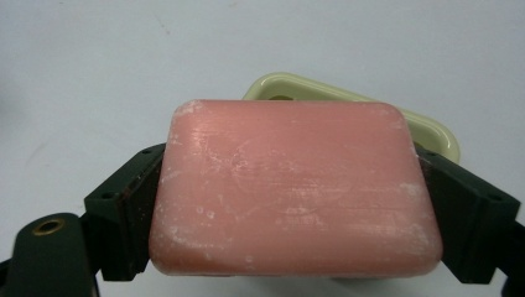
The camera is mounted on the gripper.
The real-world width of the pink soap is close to 1.9 in.
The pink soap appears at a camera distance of 2.7 in.
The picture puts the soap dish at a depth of 6.8 in.
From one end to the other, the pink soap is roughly 2.8 in.
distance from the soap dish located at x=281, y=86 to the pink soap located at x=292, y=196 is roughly 4.7 in
